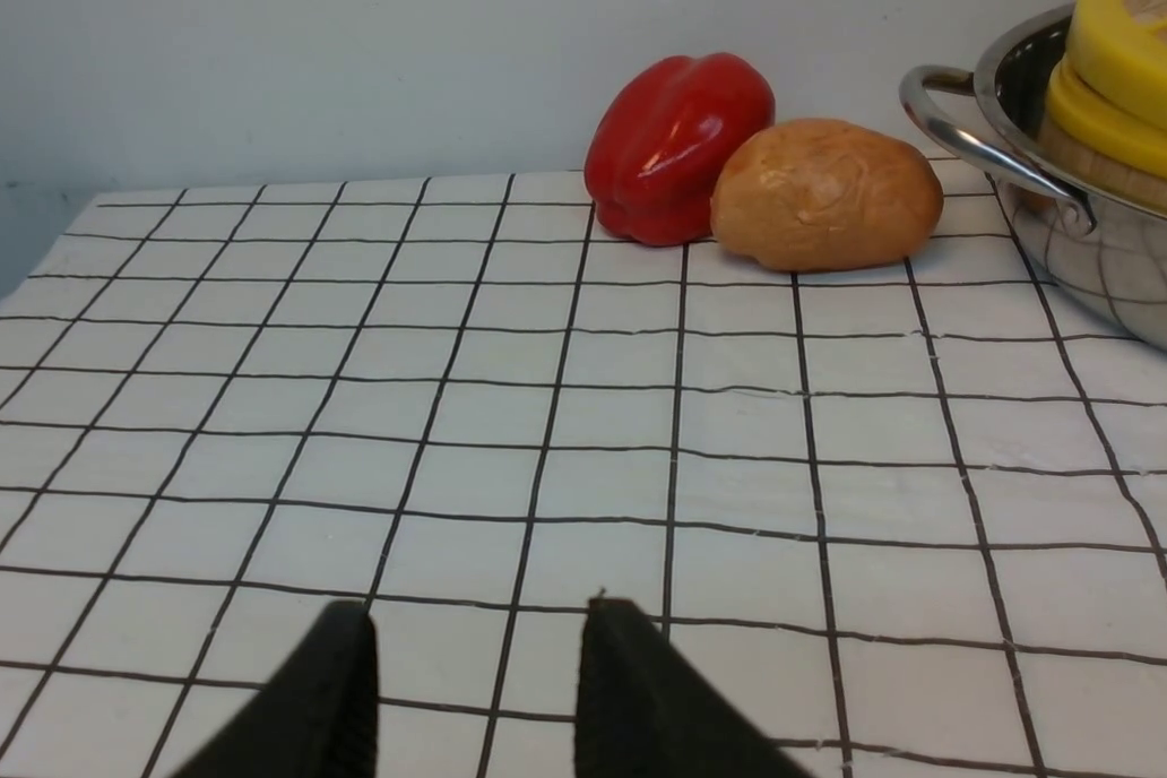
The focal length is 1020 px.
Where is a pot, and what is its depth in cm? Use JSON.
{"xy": [1092, 235], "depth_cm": 35.5}
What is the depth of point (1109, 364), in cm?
36.5
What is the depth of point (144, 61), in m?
0.52
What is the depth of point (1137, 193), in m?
0.34
